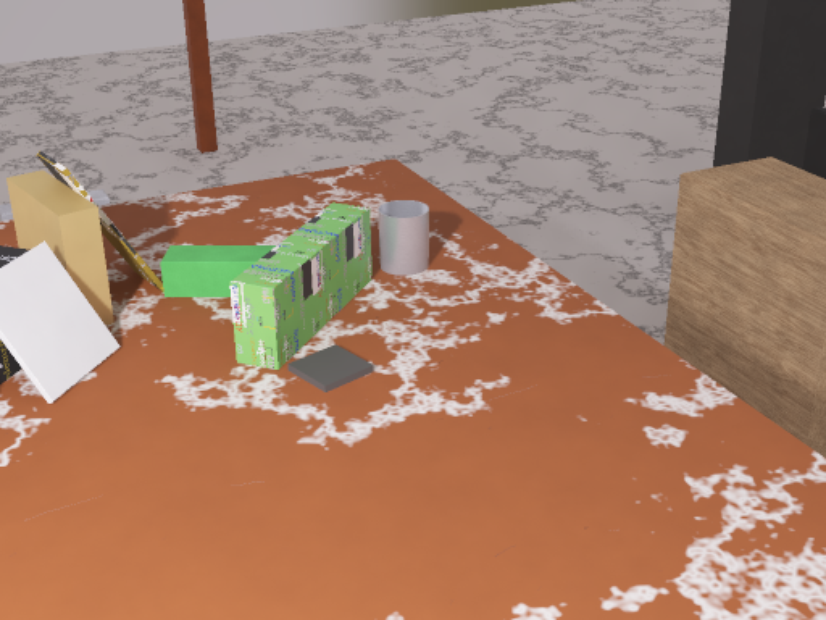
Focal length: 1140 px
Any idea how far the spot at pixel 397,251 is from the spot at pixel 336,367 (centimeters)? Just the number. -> 20
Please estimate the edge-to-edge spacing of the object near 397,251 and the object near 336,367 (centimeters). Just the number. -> 16
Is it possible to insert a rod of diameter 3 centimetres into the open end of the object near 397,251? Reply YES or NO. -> YES
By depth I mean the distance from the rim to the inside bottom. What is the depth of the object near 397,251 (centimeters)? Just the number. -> 5
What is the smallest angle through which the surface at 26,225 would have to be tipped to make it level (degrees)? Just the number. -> 90
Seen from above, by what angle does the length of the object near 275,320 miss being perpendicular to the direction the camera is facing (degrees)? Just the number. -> 68
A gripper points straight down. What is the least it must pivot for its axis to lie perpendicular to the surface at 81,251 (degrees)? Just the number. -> 90
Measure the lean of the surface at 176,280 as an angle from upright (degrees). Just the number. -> 0
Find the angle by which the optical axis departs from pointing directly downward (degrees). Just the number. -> 64
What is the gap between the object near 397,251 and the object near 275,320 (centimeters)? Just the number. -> 2
